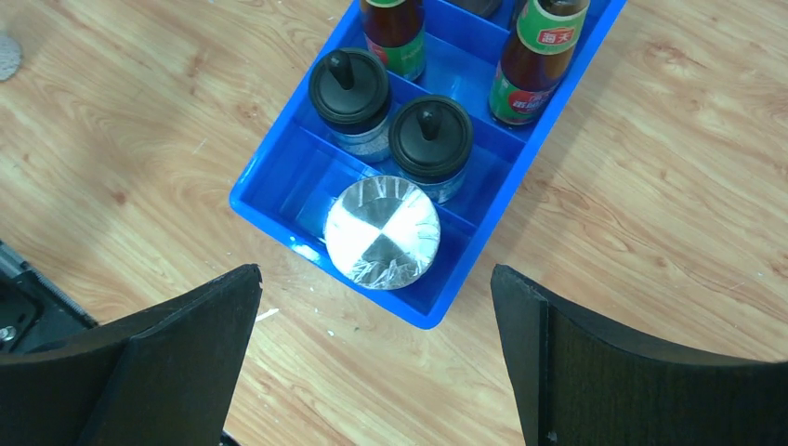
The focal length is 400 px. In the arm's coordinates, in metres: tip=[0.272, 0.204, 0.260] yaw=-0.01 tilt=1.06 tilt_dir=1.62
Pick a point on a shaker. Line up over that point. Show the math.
Shaker: at (381, 232)
Going straight down, the gripper lands at: (394, 282)
Error right in the image ≈ -0.007 m
Error up in the image ≈ 0.028 m
Image right, in the arm's axes = (cos(yaw), sin(yaw)) = (cos(-0.01), sin(-0.01)) = (1.000, -0.010)
Image up, in the arm's axes = (-sin(yaw), cos(yaw)) = (0.010, 1.000)
Move = error right * image right + error up * image up = -0.007 * (1.000, -0.010) + 0.028 * (0.010, 1.000) = (-0.007, 0.028) m
Goal = tip + move = (0.272, 0.204) + (-0.007, 0.028) = (0.265, 0.232) m
Distance to move = sqrt((-0.007)^2 + 0.028^2) = 0.029 m
Lined up before the move (within 0.02 m)? 0.029 >= 0.02, so no
